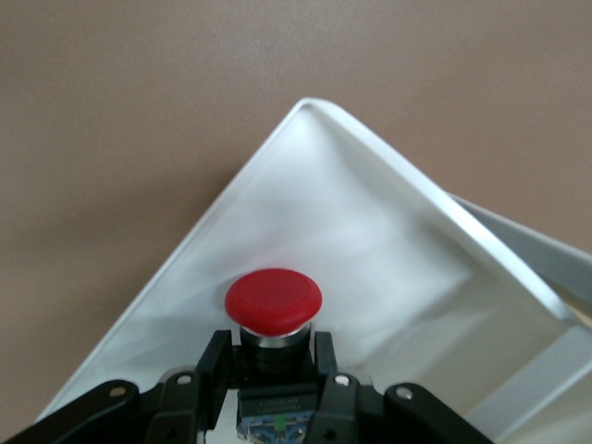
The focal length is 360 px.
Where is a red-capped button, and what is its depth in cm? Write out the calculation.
Location: (272, 301)
Opposite edges: (226, 302), (321, 302)
Span in the image = 321 − 226 = 95 px
Actual span ≈ 3.9 cm
Depth = focal length × actual span / span in the image = 360 × 3.9 / 95 = 14.8 cm
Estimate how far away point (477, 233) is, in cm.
14.8
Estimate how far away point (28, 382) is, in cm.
33.3
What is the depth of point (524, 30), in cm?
27.8
